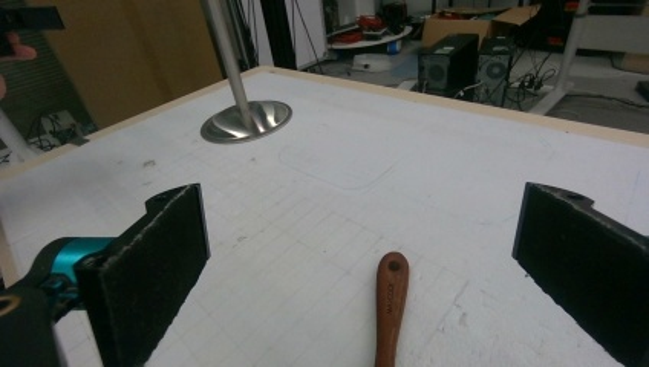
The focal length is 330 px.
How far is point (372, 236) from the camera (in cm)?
29.4
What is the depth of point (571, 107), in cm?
170.6
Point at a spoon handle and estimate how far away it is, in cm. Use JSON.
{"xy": [391, 305], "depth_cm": 22.3}
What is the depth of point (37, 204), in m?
0.420
